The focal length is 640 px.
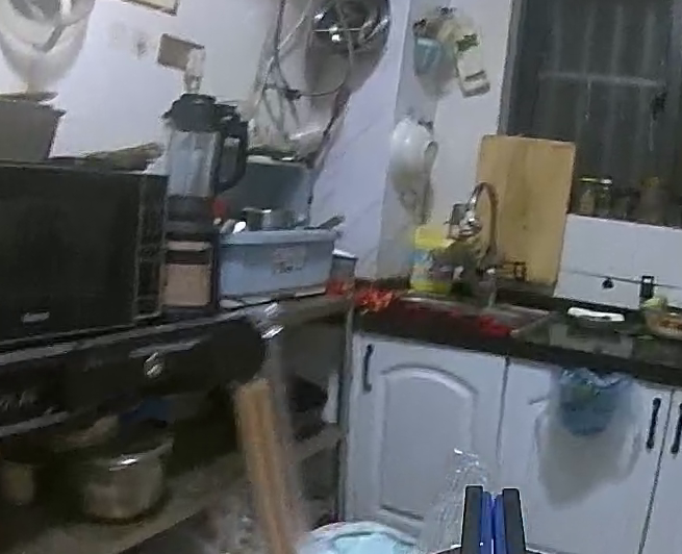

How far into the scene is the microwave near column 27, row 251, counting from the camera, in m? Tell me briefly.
0.89 m, roughly.

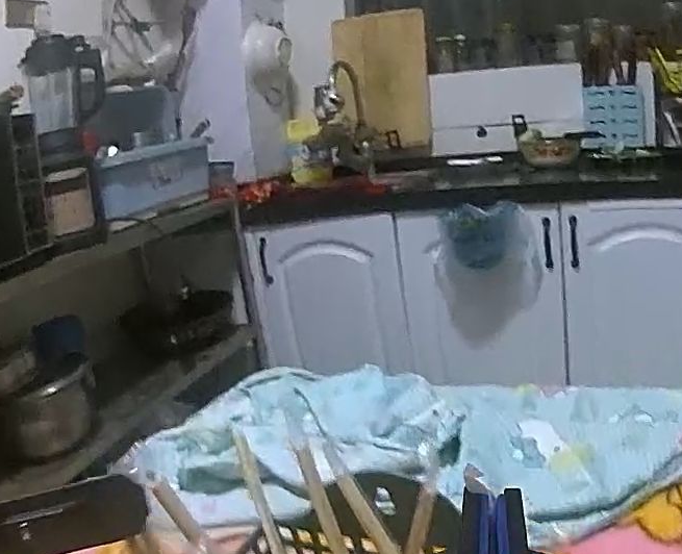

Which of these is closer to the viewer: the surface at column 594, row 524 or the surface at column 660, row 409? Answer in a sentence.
The surface at column 594, row 524 is in front.

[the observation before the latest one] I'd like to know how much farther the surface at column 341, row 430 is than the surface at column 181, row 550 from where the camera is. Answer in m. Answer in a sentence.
The surface at column 341, row 430 is 0.42 m farther back.

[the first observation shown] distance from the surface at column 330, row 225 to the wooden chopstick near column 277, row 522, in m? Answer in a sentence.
My estimate is 1.43 m.

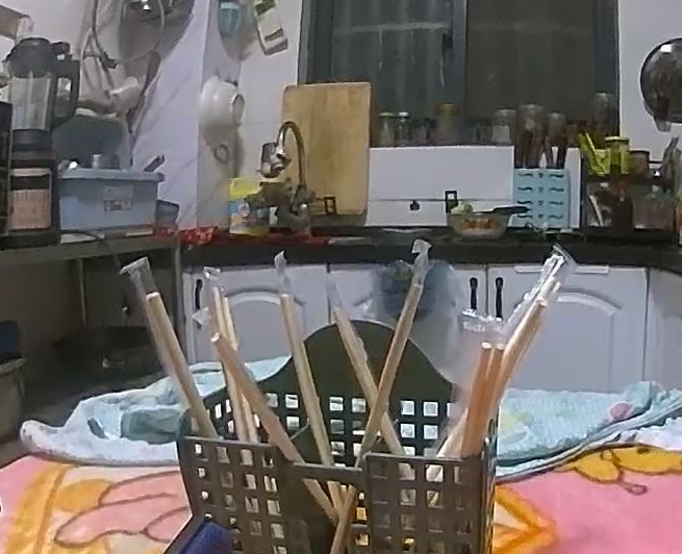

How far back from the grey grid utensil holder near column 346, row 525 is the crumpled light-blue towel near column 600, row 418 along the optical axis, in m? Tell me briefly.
About 0.27 m.

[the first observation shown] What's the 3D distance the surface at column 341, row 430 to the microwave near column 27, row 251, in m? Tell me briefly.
Straight line: 1.06 m.

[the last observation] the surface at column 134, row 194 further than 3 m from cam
no

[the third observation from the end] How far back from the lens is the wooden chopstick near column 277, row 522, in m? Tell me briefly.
Looks like 0.21 m.

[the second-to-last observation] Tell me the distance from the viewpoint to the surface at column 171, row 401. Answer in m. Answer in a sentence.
Its depth is about 1.40 m.

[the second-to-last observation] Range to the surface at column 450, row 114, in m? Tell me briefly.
Somewhere near 2.03 m.

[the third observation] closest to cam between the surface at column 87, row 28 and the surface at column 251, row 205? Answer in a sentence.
The closer one is the surface at column 87, row 28.

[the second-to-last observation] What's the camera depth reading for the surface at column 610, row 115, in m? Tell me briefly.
Around 1.80 m.

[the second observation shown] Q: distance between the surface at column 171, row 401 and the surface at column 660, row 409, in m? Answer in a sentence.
I'd say 1.07 m.

